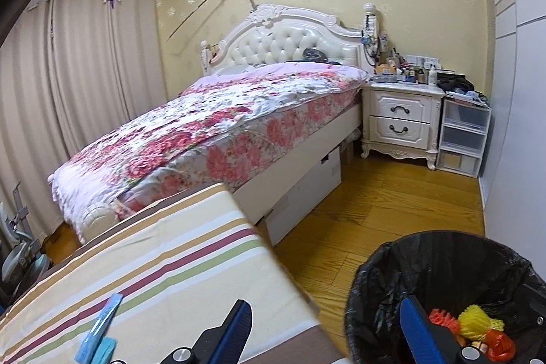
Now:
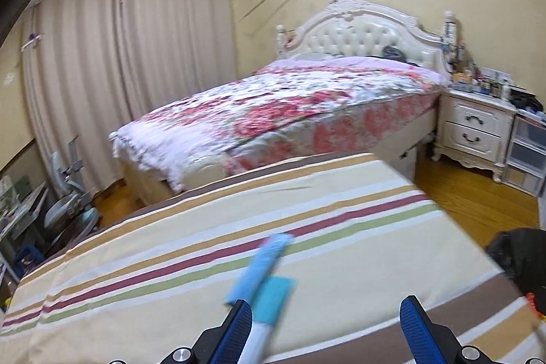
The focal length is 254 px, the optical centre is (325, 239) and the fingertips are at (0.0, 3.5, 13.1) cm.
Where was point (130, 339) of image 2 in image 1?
out of view
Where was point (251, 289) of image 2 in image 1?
[88, 350]
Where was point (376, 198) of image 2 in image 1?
[198, 242]
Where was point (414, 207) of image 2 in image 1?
[234, 246]
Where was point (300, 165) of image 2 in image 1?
[155, 210]
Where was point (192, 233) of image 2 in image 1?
[71, 295]
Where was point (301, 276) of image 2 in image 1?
[120, 337]
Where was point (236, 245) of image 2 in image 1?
[92, 306]
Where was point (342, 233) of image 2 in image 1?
[156, 290]
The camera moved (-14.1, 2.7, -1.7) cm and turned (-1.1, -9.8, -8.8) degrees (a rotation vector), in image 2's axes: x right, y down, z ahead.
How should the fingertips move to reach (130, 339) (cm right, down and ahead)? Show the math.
Same point in image 1: out of view, so can't triangulate
Depth ≈ 15.8 cm
Right of the camera ≈ -16.9 cm
Down from the camera ≈ 8.7 cm
From the fingertips = (right, down, depth) − fingertips = (-16.9, 8.7, 15.8) − (0.0, 3.5, 13.1) = (-16.9, 5.2, 2.7) cm
Would the fingertips close on that exact spot? no
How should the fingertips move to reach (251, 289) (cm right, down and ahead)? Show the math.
Same point in image 1: (88, 350)
Lens distortion: too large to triangulate
Depth ≈ 18.7 cm
Right of the camera ≈ -5.7 cm
Down from the camera ≈ 3.9 cm
From the fingertips = (right, down, depth) − fingertips = (-5.7, 3.9, 18.7) − (0.0, 3.5, 13.1) = (-5.7, 0.4, 5.6) cm
Would the fingertips close on that exact spot? no
